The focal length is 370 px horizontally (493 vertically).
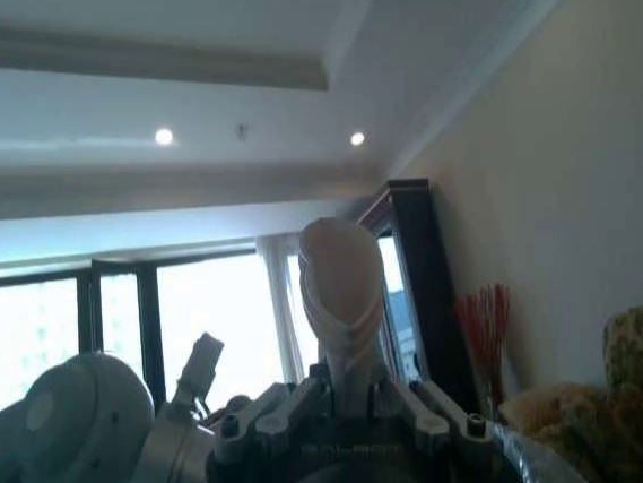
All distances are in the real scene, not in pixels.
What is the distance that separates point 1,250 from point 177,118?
5.699 feet

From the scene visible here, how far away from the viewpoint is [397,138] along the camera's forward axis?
11.694 feet

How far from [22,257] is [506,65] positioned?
3966 mm

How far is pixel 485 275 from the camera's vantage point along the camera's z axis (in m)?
2.735

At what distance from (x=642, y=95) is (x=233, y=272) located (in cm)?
389.5

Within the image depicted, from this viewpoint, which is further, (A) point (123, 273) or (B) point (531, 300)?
(A) point (123, 273)

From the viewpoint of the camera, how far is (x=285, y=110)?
277.9cm

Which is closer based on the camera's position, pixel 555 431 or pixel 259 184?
pixel 555 431

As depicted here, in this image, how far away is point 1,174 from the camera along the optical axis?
2514 millimetres

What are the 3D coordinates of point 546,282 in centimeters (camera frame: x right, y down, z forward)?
(141.6, 19.2, 229.6)

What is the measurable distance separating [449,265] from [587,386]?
3.926 ft

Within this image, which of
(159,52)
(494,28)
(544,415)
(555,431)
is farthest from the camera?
(494,28)

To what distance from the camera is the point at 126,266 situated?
401.3 cm

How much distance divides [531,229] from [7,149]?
11.174 ft

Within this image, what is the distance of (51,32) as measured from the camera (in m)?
1.924

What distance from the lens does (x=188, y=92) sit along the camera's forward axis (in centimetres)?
235.1

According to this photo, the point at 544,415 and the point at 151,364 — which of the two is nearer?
the point at 544,415

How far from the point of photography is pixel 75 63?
2.006m

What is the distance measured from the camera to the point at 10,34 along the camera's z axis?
1.870 m

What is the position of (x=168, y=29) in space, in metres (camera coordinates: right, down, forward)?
(-0.872, -0.906, 2.113)

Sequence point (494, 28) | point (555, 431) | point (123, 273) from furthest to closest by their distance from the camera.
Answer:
point (123, 273) → point (494, 28) → point (555, 431)

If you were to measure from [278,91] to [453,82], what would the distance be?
1.379m

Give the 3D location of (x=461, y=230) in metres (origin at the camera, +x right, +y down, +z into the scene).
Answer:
(1.118, -0.068, 2.930)
